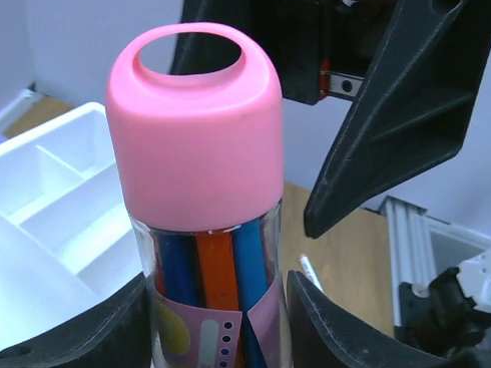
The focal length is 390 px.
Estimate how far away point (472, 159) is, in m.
0.707
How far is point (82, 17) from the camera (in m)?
0.666
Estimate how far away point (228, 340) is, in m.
0.103
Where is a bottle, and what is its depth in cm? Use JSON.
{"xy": [196, 138], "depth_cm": 7.9}
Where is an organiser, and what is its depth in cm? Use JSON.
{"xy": [25, 235], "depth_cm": 25.7}
